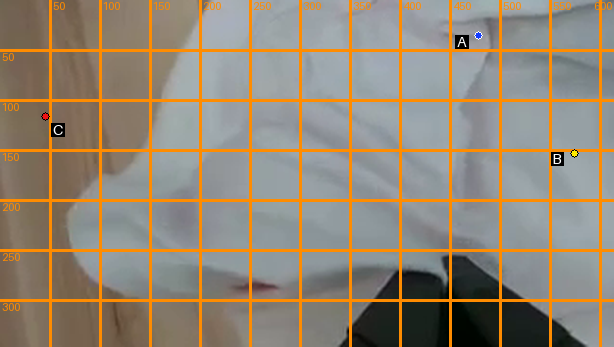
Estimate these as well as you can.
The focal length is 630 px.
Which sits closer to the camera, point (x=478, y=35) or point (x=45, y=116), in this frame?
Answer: point (x=478, y=35)
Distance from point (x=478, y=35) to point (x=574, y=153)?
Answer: ~3.7 cm
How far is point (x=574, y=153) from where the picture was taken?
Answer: ~13.8 cm
